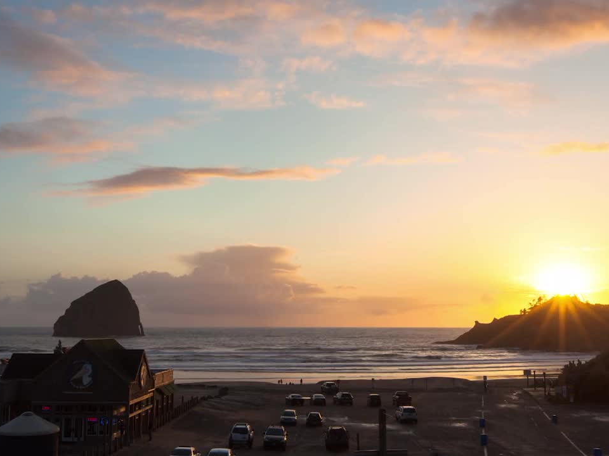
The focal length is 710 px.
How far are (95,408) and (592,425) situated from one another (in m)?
40.6

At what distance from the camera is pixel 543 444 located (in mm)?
50513

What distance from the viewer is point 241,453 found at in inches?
1805

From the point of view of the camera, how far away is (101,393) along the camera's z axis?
47815mm

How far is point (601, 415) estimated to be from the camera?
67.8m

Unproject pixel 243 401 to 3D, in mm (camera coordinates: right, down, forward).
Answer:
(-6631, 18943, 77416)

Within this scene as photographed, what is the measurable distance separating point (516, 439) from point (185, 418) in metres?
27.5

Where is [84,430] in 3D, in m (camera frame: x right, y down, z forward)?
(-14.86, 13.70, 47.49)

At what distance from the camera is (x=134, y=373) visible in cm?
5026

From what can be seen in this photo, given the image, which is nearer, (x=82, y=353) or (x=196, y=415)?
(x=82, y=353)

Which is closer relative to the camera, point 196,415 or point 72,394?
point 72,394

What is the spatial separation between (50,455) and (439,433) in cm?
2981

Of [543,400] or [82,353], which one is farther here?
[543,400]

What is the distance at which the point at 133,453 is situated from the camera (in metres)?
44.7

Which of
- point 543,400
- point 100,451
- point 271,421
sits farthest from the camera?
point 543,400

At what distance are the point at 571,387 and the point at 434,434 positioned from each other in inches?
1240

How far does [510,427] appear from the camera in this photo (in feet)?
193

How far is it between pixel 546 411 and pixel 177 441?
38650mm

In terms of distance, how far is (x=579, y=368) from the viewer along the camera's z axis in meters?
81.1

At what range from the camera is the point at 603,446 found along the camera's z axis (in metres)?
49.8

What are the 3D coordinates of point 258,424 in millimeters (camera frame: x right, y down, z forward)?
(-3924, 16690, 60326)

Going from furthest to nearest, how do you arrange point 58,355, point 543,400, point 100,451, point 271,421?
point 543,400 → point 271,421 → point 58,355 → point 100,451

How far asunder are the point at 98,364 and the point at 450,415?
34.3 m
